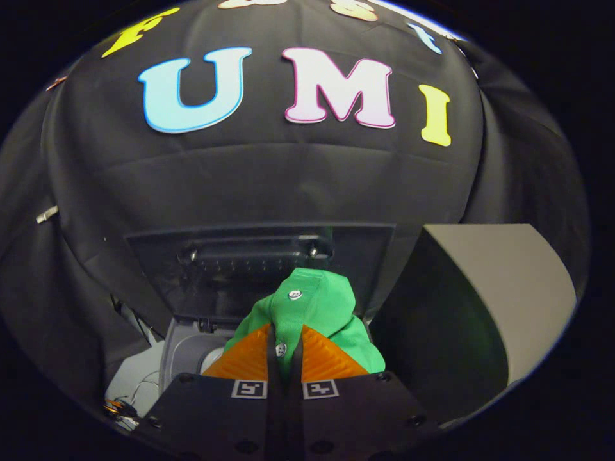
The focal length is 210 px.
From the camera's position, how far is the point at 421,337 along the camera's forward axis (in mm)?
216

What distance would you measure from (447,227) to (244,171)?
1.698 feet

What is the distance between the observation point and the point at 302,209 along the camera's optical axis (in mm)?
662

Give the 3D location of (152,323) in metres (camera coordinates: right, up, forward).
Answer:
(-0.823, -0.570, 0.786)

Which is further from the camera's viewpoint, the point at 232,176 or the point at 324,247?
the point at 232,176

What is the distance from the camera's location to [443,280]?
8.22 inches

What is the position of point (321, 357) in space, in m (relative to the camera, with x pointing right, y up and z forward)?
(0.009, -0.079, 0.094)

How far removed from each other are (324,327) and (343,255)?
5.97 inches

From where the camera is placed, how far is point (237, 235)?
259mm

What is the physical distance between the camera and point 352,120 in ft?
1.788

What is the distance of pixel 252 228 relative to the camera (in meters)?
0.257

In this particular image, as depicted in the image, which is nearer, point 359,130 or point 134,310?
point 359,130

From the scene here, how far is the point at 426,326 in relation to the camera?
216 mm

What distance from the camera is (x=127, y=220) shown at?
51.4 centimetres

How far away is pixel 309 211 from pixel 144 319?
1.047 metres

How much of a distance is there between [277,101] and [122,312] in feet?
4.280

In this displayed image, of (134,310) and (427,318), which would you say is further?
(134,310)
